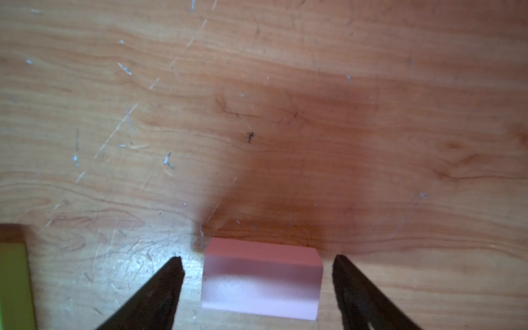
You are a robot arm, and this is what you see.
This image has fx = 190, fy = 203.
At what distance from the camera does the light pink block at x=261, y=282 appear (metres)? Tell me briefly.
0.085 metres.

